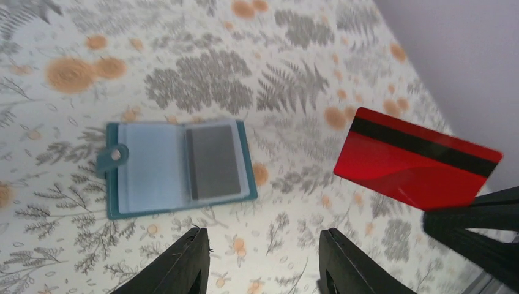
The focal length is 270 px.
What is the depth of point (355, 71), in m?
0.500
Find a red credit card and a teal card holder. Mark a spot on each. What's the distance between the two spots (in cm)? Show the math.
Red credit card: at (422, 166), depth ≈ 16.9 cm
Teal card holder: at (174, 168), depth ≈ 28.9 cm
Difference across the image ≈ 19.9 cm
Depth difference = 28.9 - 16.9 = 12.0 cm
Distance = √(difference across the image² + depth difference²) = √(19.9² + 12.0²) = 23.2 cm
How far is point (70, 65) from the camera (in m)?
0.299
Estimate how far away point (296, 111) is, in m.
0.405
